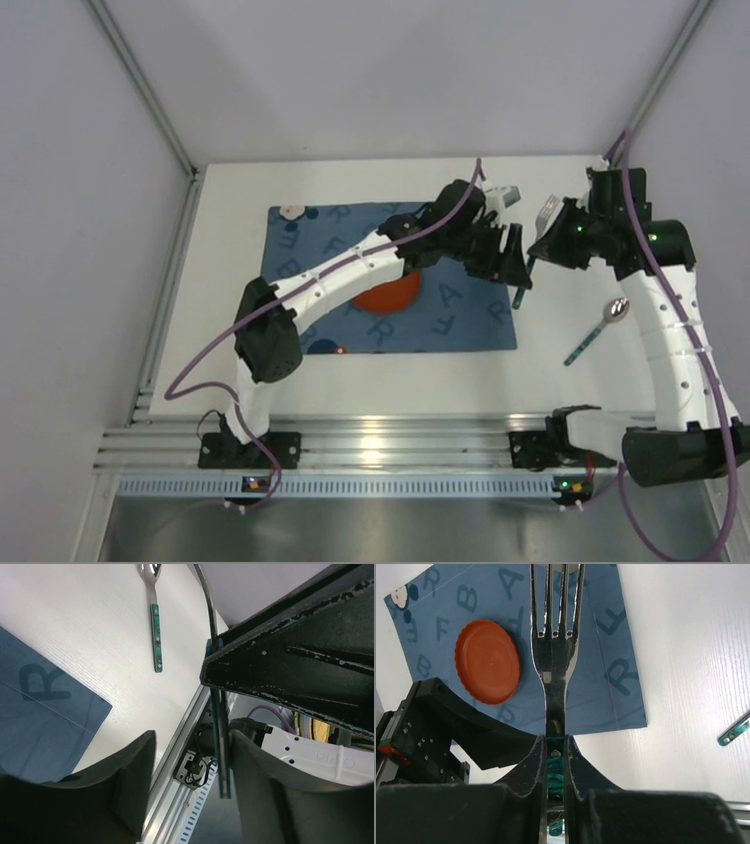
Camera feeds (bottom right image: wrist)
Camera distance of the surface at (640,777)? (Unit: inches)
Approximately 16.0 inches.

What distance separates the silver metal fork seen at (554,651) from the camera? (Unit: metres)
Estimated at 0.134 metres.

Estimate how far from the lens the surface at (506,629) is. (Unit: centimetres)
44.7 centimetres from the camera.

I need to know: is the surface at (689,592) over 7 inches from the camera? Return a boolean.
True

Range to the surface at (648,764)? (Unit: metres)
That's 0.394 metres.

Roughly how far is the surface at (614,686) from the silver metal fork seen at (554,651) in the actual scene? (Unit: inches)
My estimate is 10.6 inches.

